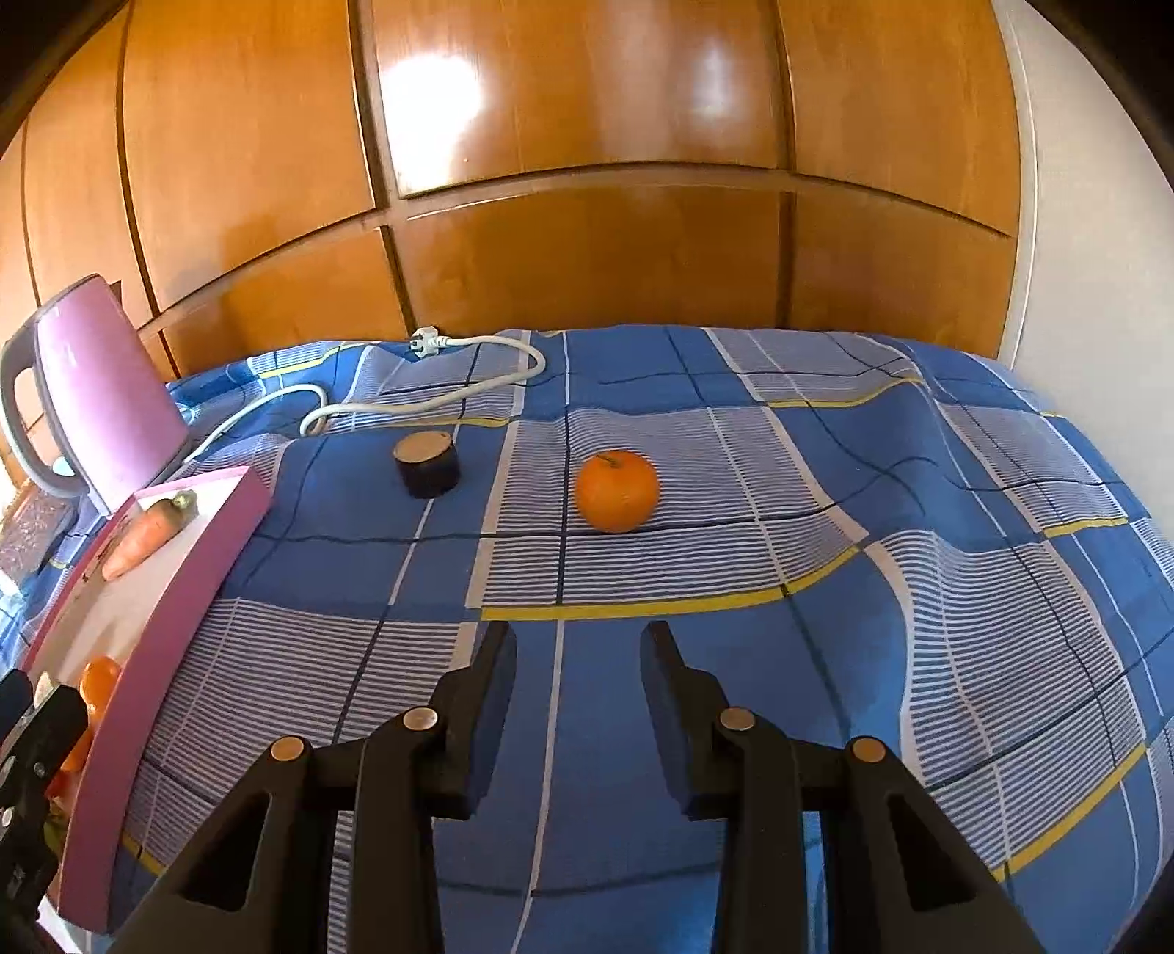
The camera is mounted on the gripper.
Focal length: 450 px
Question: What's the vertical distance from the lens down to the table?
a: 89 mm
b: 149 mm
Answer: b: 149 mm

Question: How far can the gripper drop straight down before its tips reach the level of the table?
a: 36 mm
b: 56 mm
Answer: a: 36 mm

